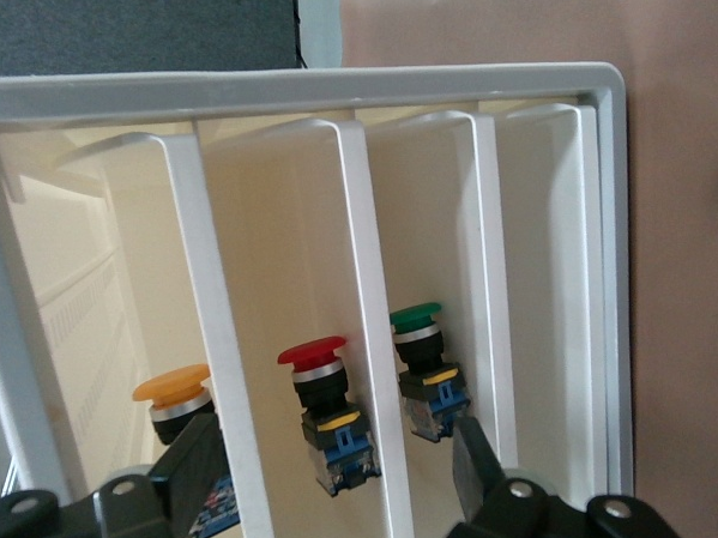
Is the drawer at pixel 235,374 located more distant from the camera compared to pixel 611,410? No
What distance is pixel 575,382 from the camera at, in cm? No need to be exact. 28 centimetres.
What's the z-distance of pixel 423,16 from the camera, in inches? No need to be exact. Around 16 inches.
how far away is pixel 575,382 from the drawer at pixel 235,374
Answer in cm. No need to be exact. Best guess: 21 centimetres.
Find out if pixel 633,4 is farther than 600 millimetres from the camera No
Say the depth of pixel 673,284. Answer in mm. Looks like 235 millimetres.
